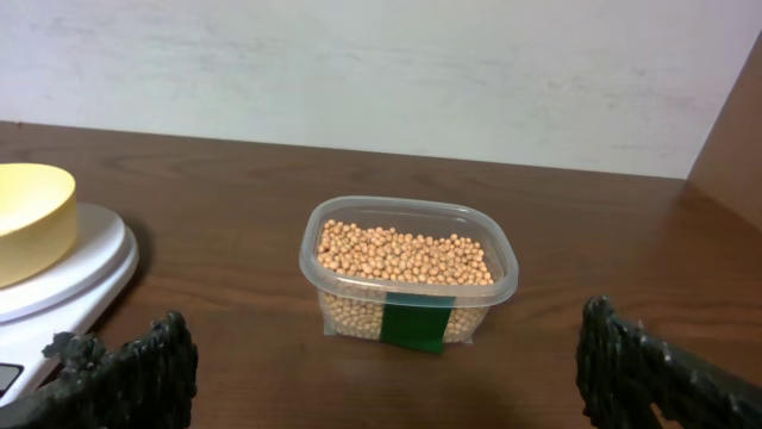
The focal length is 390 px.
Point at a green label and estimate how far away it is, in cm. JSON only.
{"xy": [413, 323], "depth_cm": 27.6}
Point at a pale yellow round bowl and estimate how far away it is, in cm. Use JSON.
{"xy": [38, 198], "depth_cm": 31.2}
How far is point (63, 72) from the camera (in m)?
0.54
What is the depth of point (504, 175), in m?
0.59
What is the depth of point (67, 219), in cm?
28.1
